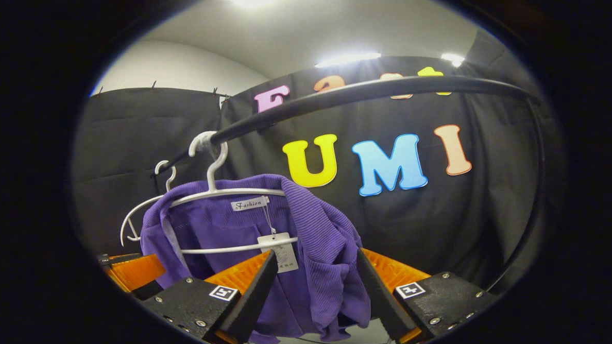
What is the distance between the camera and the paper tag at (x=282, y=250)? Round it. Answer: Around 0.23m.
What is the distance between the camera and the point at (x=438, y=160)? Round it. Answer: Around 0.65m.
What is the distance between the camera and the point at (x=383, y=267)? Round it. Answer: Around 0.10m.
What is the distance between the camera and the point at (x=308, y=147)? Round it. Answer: Around 0.96m.
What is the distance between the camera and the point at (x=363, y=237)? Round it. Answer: Around 0.75m.
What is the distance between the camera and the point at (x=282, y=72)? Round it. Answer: Around 2.63m.
